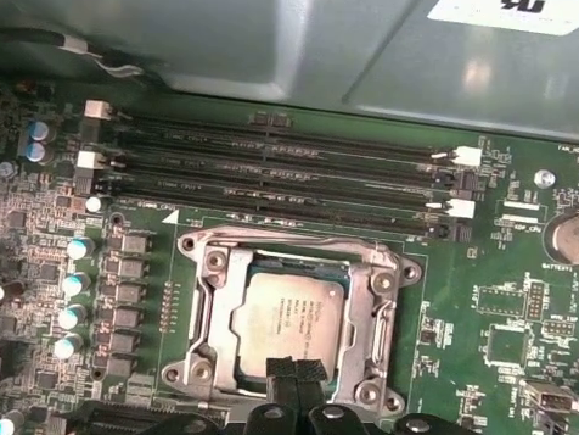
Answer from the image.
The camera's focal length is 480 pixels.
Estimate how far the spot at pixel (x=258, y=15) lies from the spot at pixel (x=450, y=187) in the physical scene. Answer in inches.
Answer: Around 4.5 inches
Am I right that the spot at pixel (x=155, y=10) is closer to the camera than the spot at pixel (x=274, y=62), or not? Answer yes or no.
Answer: Yes
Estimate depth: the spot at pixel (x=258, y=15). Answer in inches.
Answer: Around 4.7 inches
